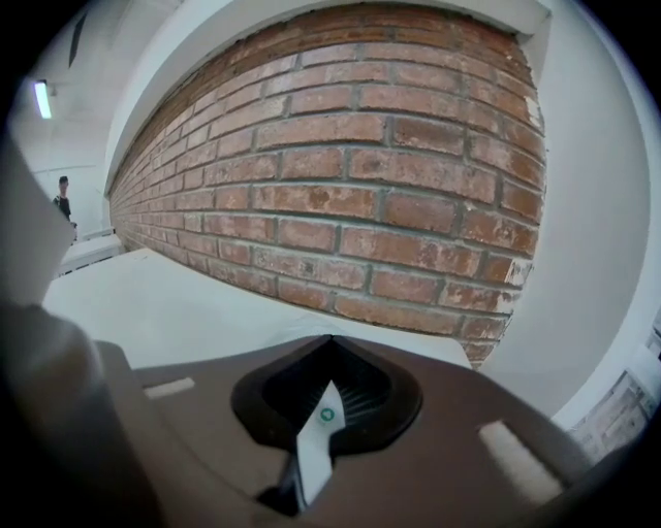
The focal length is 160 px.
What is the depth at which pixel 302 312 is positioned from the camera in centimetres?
27.8

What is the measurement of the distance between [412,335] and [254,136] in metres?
0.464

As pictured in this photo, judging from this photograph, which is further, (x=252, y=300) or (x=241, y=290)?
(x=241, y=290)

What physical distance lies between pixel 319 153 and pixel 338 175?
0.049 metres

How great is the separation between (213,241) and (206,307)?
17.2cm

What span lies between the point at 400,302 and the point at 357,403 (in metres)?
0.197

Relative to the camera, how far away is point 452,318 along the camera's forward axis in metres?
0.225

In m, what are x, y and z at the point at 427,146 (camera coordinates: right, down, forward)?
(0.132, -0.161, 0.170)

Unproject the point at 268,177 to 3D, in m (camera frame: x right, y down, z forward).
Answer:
(-0.116, -0.149, 0.248)

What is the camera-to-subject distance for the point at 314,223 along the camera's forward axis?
9.77 inches

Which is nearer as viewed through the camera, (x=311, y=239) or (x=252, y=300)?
(x=311, y=239)

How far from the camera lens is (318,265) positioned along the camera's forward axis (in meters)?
0.267

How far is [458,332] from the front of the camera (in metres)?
0.228

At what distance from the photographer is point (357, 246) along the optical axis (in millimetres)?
240

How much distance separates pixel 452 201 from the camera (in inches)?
7.16

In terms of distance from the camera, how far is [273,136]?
22.3cm

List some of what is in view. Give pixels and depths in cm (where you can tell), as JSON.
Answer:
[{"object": "pack", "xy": [322, 424]}, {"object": "brick wall", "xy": [362, 176], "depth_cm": 20.8}]

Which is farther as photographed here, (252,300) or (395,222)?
(252,300)
